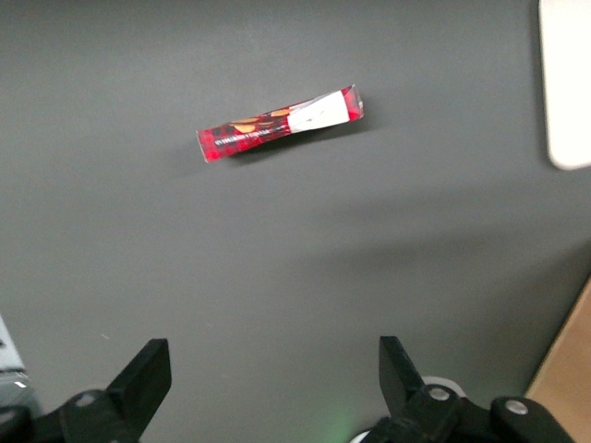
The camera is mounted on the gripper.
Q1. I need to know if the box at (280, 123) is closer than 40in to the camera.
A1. yes

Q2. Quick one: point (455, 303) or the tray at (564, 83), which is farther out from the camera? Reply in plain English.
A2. Of the pair the tray at (564, 83) and point (455, 303), the one farther out is point (455, 303).

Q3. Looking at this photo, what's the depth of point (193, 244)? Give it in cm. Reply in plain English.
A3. Point (193, 244) lies at roughly 60.8cm from the camera.

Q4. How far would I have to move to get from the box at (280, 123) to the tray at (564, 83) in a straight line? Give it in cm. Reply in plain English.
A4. The box at (280, 123) and the tray at (564, 83) are 41.9cm apart.

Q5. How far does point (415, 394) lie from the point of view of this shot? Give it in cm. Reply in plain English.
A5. The camera is separated from point (415, 394) by 10.9cm.

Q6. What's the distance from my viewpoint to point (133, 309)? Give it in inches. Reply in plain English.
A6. The camera is separated from point (133, 309) by 25.6in.

